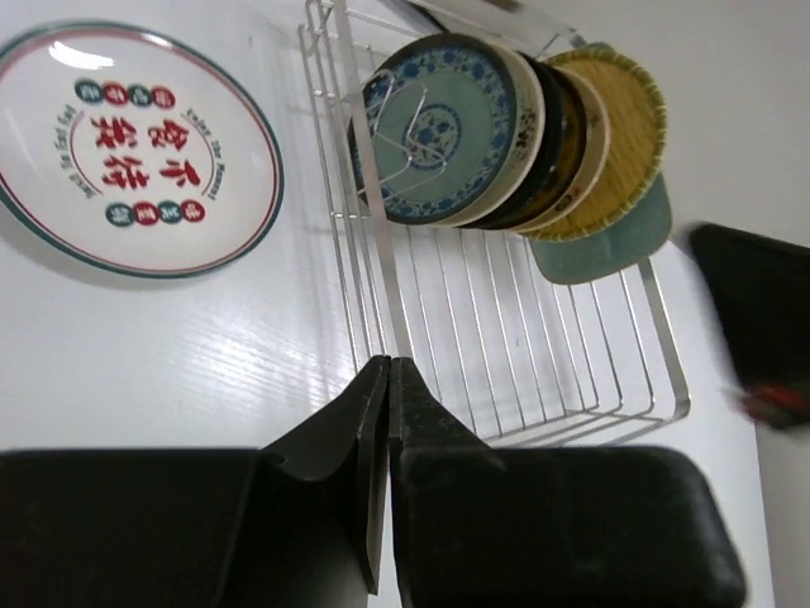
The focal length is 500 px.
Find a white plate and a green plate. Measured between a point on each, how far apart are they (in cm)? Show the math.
White plate: at (139, 153), depth ≈ 32.2 cm
Green plate: at (608, 233), depth ≈ 45.4 cm
Gap in the image plane ≈ 36.2 cm
Depth gap = 45.4 - 32.2 = 13.2 cm
Straight-line distance = √(gap in the image plane² + depth gap²) = √(36.2² + 13.2²) = 38.5 cm
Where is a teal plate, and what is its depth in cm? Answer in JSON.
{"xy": [437, 127], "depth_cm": 38.8}
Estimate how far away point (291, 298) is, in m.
0.36
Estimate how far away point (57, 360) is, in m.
0.27
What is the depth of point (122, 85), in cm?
32.7
